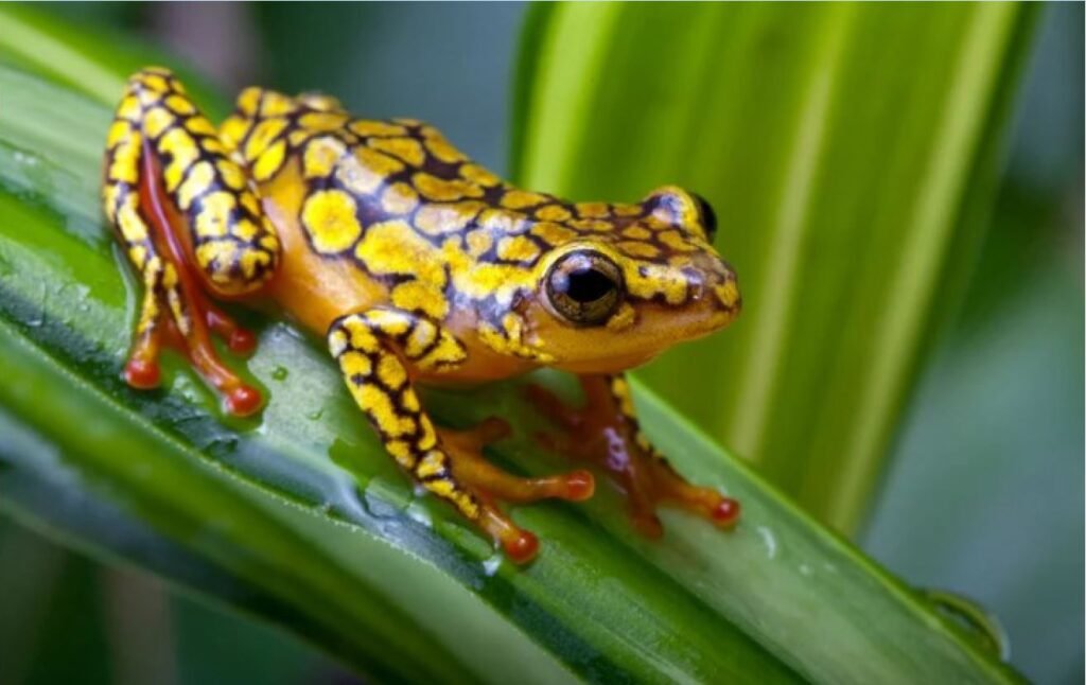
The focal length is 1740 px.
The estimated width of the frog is 1 centimeter.
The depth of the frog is 6 centimeters.
